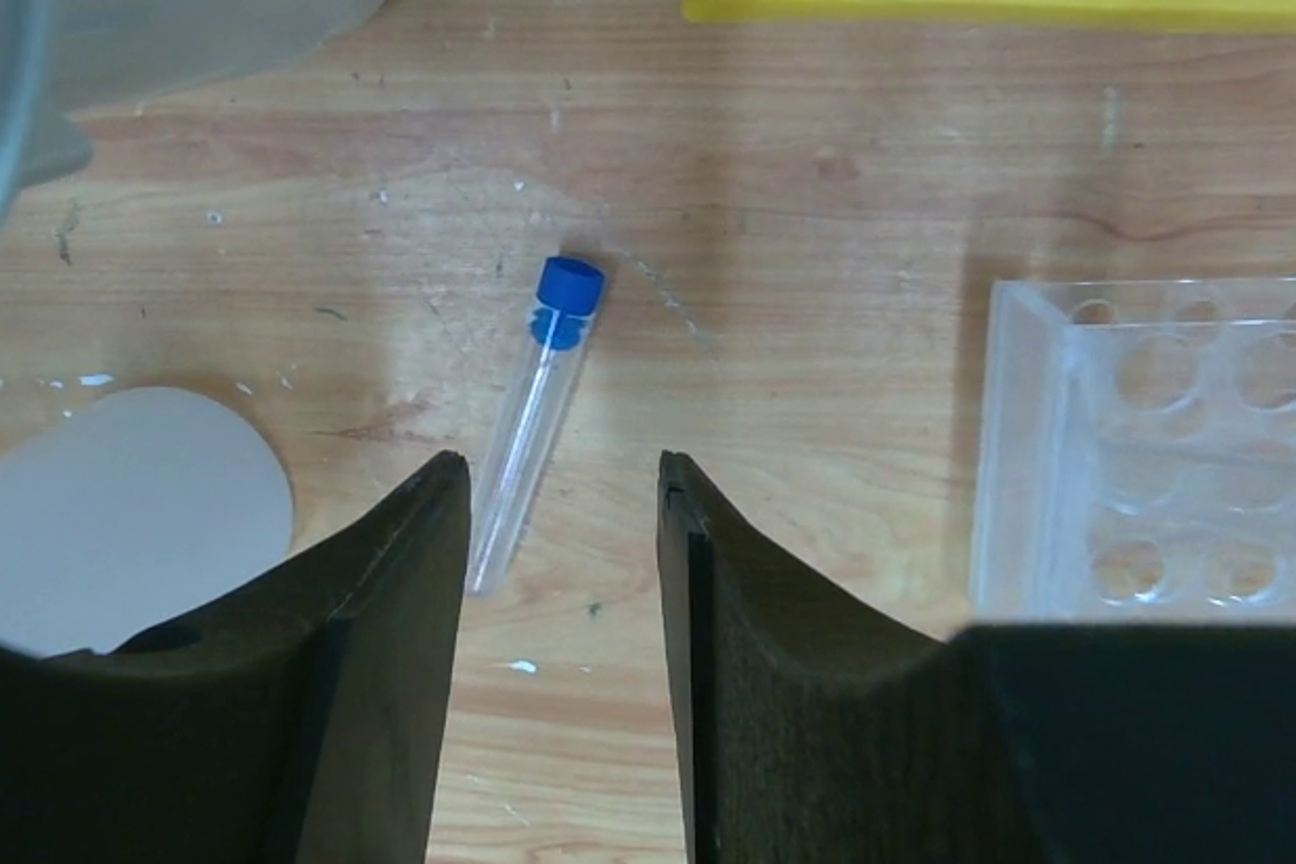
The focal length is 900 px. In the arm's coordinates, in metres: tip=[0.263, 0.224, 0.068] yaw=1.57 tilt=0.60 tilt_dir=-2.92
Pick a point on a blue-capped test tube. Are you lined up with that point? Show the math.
Blue-capped test tube: at (566, 300)
Going straight down, the gripper lands at: (608, 381)
Offset right in the image ≈ -0.007 m
Offset up in the image ≈ 0.021 m
Image right, in the arm's axes = (cos(yaw), sin(yaw)) = (cos(1.57), sin(1.57)) = (0.001, 1.000)
Image up, in the arm's axes = (-sin(yaw), cos(yaw)) = (-1.000, 0.001)
Move = offset right · image right + offset up · image up = -0.007 · (0.001, 1.000) + 0.021 · (-1.000, 0.001) = (-0.021, -0.007) m
Goal = tip + move = (0.263, 0.224) + (-0.021, -0.007) = (0.242, 0.217) m
Length of the move = √((-0.021)² + (-0.007)²) = 0.022 m
Lined up (within 0.02 m)? 0.022 ≥ 0.02, so no
